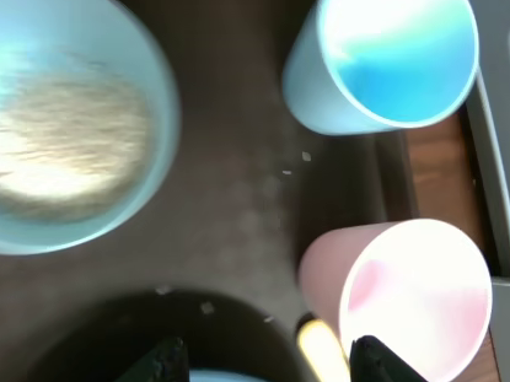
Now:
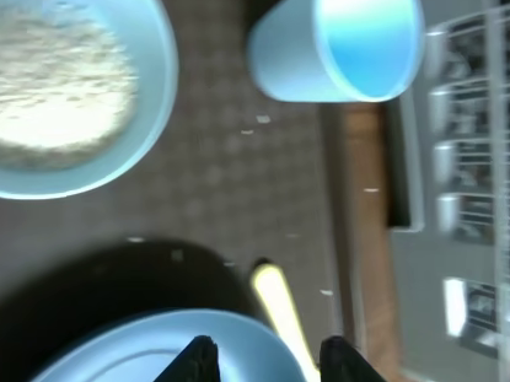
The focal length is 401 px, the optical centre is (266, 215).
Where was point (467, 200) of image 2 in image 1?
out of view
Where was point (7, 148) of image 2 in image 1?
[27, 202]
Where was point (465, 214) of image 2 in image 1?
out of view
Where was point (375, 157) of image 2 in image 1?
[459, 193]
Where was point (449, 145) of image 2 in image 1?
out of view
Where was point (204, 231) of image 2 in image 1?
[238, 282]
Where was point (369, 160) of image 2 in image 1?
[451, 196]
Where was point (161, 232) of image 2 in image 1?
[189, 283]
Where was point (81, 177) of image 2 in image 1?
[88, 229]
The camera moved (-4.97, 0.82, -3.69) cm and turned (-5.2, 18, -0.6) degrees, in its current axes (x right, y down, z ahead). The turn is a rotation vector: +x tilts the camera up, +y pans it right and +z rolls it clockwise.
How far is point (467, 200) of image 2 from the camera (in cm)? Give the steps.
Same point in image 1: out of view, so can't triangulate
Depth by eye: about 29.9 cm
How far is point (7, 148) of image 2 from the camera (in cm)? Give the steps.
Same point in image 1: (27, 202)
Lens distortion: small
Without the rotation = (27, 202) rotated by (5.2, -18, 0.6) degrees = (-195, 151)
Shift in x = -195 - 7 = -202 px
Pixels from centre = -195 - 266 = -461 px
Depth = (focal length * move right - pixels from centre * move ahead) / shift = (401 * (-4.97) - (-461) * (-3.69)) / (-202) = (-1992.97 - 1701.09) / (-202) = -3694.06 / (-202) = 18.3 cm
